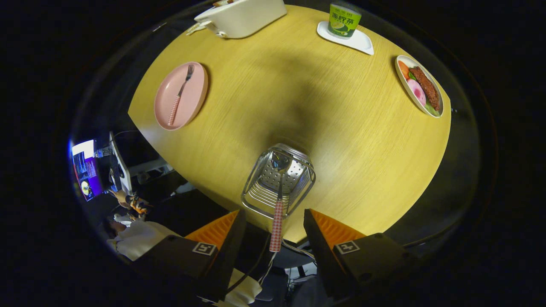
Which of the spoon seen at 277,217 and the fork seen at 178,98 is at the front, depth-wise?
the spoon

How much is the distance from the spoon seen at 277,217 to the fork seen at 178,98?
0.387 m

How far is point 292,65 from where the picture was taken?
0.213 m

